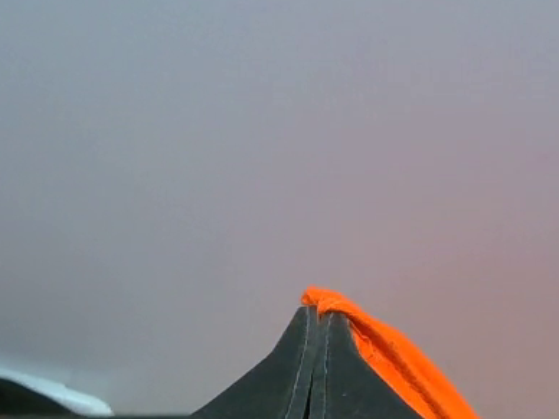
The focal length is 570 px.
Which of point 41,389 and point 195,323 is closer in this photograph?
point 195,323

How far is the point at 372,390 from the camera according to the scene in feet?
0.285

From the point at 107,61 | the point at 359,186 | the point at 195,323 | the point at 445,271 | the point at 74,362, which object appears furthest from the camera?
the point at 74,362

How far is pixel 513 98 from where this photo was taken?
0.352 meters

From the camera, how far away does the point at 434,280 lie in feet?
1.438

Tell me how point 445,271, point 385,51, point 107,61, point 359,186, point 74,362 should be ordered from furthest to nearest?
1. point 74,362
2. point 445,271
3. point 359,186
4. point 107,61
5. point 385,51

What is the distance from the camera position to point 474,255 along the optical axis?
42.1cm

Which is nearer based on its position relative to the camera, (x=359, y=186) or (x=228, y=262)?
(x=359, y=186)

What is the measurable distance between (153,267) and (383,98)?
0.756 ft

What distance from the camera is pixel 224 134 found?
0.391 meters

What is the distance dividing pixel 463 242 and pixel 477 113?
105 millimetres

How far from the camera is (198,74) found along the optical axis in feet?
1.211

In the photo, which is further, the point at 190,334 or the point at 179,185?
the point at 190,334

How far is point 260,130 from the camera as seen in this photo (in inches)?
15.19

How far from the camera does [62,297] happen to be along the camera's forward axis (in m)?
0.500

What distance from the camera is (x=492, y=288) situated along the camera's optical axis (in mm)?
436

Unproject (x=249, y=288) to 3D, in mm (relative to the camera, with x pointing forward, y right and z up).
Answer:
(467, -23, -66)

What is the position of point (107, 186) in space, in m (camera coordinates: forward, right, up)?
(0.426, -0.123, 0.016)

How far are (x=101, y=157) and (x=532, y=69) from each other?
0.293m

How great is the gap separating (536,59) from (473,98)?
0.044 metres

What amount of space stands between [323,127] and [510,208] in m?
0.149

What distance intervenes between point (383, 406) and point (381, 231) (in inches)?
13.59

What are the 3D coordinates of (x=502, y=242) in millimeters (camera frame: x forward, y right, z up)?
(412, 169, -25)
